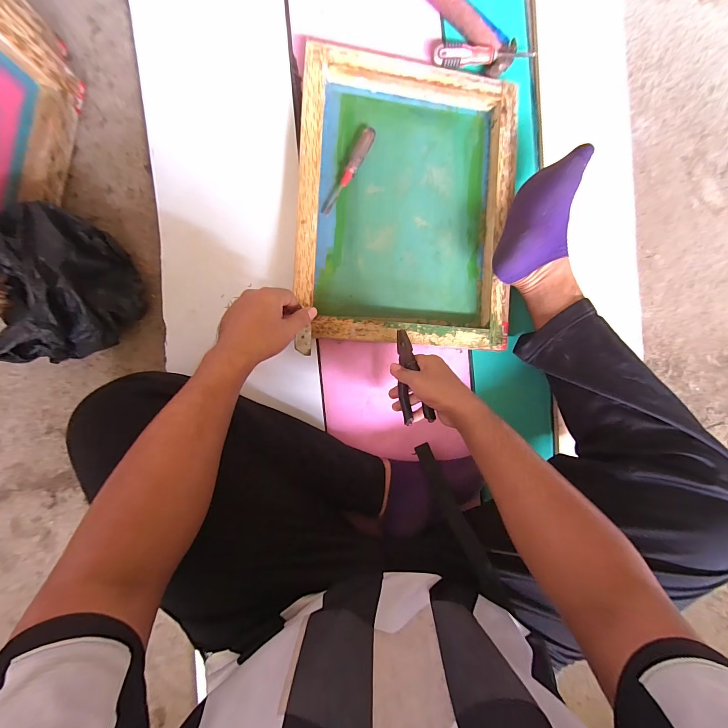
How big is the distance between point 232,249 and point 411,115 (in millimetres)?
390

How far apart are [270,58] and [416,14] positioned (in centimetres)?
26.6

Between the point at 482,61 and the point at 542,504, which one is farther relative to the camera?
the point at 482,61

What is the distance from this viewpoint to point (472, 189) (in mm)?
602

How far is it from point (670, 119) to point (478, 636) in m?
0.972

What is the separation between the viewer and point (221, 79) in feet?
1.777

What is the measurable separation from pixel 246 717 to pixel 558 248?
67.0 centimetres

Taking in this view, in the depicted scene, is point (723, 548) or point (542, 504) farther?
point (723, 548)

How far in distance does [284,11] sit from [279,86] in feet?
0.386

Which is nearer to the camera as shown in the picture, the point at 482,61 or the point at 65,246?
the point at 65,246

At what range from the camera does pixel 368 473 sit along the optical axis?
0.529 meters

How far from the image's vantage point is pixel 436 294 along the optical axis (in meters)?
0.594

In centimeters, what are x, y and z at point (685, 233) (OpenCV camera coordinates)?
(67.1, -27.2, 69.7)

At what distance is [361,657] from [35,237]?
1.954ft

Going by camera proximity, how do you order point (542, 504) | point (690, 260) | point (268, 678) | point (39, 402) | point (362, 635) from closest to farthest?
point (268, 678)
point (362, 635)
point (542, 504)
point (39, 402)
point (690, 260)

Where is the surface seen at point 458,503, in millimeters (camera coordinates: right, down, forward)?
(145, 213, 510)

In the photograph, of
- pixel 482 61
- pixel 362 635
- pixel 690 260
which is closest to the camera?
pixel 362 635

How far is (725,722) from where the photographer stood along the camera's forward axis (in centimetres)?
19.5

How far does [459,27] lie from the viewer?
580 mm

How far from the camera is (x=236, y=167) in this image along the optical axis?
1.807 ft

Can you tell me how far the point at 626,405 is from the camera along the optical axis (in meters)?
0.467

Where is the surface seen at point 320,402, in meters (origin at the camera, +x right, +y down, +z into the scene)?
(-0.074, 0.066, 0.567)

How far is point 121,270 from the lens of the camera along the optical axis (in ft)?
1.629
